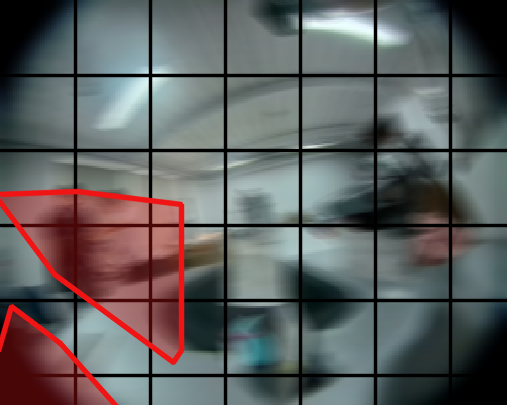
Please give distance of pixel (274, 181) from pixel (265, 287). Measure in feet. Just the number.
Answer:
11.8
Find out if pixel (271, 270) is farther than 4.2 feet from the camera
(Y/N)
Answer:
Y
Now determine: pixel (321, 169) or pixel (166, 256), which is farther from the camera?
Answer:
pixel (321, 169)
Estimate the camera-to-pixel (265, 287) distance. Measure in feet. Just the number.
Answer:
4.9
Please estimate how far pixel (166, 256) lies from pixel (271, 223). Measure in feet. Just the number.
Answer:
10.3
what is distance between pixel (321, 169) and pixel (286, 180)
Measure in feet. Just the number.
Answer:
4.7
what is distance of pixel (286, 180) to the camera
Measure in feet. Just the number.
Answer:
14.2
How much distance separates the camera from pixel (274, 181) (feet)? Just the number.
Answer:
14.5
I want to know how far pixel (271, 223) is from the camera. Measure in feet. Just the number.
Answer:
13.2
